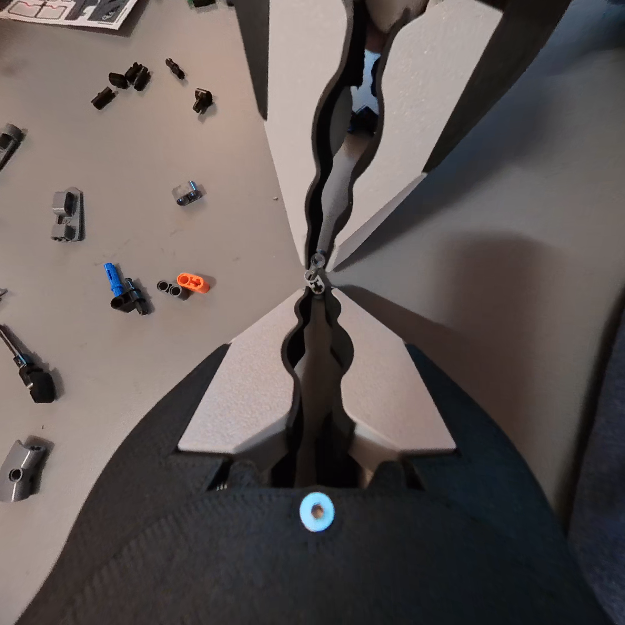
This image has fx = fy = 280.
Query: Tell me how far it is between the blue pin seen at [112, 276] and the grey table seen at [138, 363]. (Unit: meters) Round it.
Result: Somewhere around 0.05 m.
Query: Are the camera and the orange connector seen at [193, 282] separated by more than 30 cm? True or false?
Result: False.
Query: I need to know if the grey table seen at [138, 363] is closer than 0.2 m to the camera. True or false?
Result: True.
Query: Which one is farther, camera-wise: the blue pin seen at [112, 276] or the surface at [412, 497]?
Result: The blue pin seen at [112, 276] lies farther out.
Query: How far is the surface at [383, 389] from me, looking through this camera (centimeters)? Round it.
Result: Somewhere near 8 cm.
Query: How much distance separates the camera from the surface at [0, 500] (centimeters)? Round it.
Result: About 13 cm from the camera.
